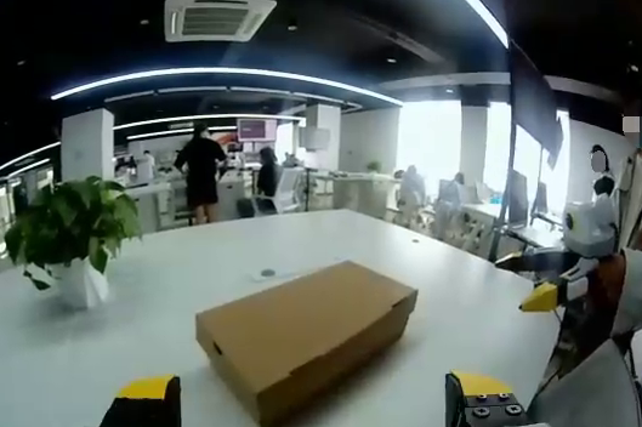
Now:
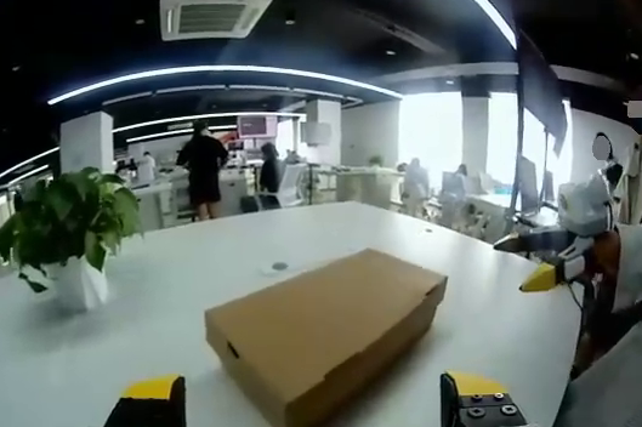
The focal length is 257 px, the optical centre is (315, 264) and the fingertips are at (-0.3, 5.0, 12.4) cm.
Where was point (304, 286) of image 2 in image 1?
[286, 294]
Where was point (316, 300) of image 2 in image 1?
[294, 307]
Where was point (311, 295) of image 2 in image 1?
[292, 303]
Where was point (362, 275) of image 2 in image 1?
[338, 286]
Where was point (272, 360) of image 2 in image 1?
[251, 358]
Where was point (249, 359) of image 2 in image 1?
[232, 357]
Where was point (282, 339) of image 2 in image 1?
[261, 340]
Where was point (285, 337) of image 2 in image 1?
[264, 339]
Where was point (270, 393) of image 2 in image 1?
[247, 386]
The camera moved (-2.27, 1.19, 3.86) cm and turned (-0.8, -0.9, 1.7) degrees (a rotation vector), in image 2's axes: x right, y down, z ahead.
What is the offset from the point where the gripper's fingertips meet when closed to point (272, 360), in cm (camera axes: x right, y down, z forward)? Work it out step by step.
In image 1: (251, 358)
Lens distortion: too large to triangulate
Depth ≈ 20.6 cm
Right of the camera ≈ -3.7 cm
Down from the camera ≈ 8.2 cm
Offset = (right, down, depth) − fingertips = (-3.7, 8.2, 20.6) − (-0.3, 5.0, 12.4) = (-3.4, 3.2, 8.2) cm
Between the fingers? no
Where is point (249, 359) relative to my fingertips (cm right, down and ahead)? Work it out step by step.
In image 1: (232, 357)
Lens distortion: too large to triangulate
Depth ≈ 20.7 cm
Right of the camera ≈ -5.7 cm
Down from the camera ≈ 8.2 cm
Offset = (right, down, depth) − fingertips = (-5.7, 8.2, 20.7) − (-0.3, 5.0, 12.4) = (-5.4, 3.2, 8.3) cm
Between the fingers? no
